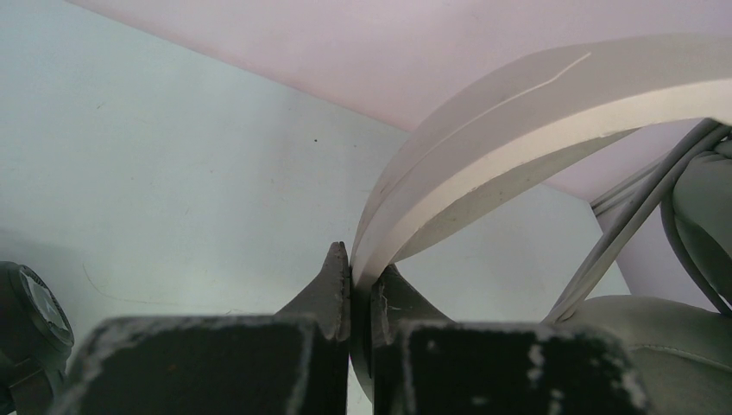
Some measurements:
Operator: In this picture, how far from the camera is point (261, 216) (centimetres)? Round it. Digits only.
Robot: 46
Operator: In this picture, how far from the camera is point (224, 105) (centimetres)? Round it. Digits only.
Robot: 54
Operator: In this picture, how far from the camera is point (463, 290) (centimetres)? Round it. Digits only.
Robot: 54
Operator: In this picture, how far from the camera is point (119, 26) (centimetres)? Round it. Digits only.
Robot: 53
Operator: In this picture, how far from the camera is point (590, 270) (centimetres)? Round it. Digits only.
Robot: 20
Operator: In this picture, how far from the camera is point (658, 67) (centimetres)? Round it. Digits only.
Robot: 7
